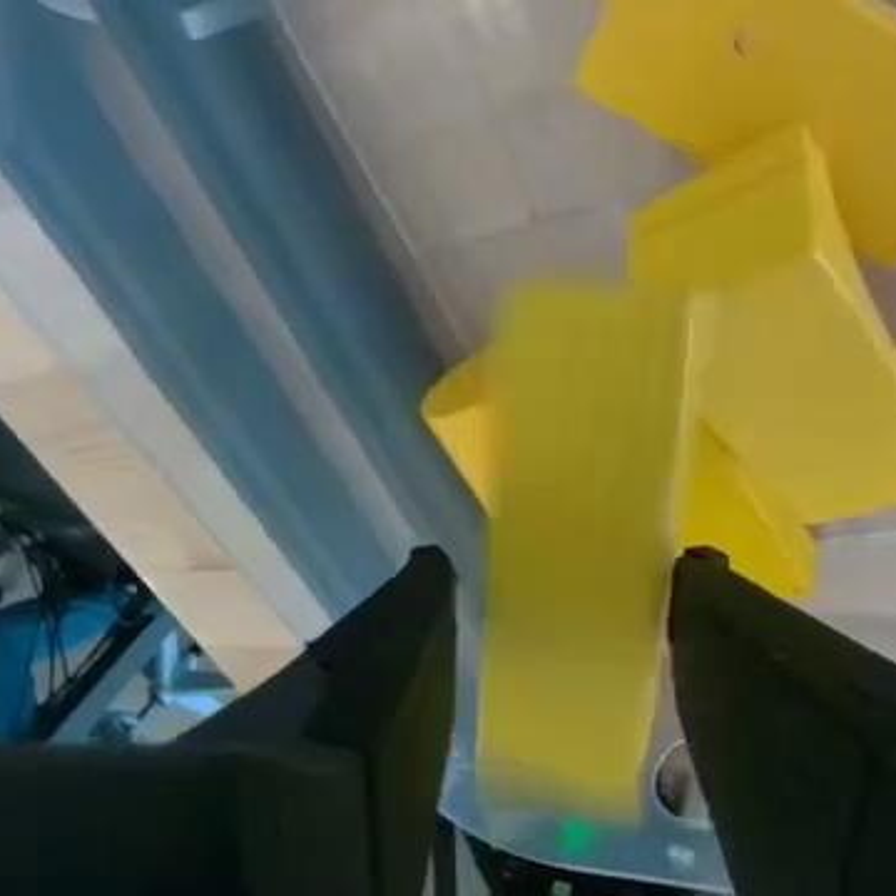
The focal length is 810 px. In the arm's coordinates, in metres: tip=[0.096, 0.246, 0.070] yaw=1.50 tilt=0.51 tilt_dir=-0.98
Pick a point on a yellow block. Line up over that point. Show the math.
Yellow block: at (578, 551)
Going straight down, the gripper lands at: (557, 597)
Gap right in the picture ≈ 0.003 m
Gap up in the picture ≈ 0.010 m
Picture right, in the arm's axes = (cos(yaw), sin(yaw)) = (cos(1.50), sin(1.50)) = (0.071, 0.997)
Picture up, in the arm's axes = (-sin(yaw), cos(yaw)) = (-0.997, 0.071)
Move = gap right · picture right + gap up · picture up = 0.003 · (0.071, 0.997) + 0.010 · (-0.997, 0.071) = (-0.010, 0.004) m
New position = tip + move = (0.096, 0.246) + (-0.010, 0.004) = (0.086, 0.250) m
Distance to move = √((-0.010)² + 0.004²) = 0.011 m
Lined up before moving (within 0.02 m)? 0.011 < 0.02, so yes
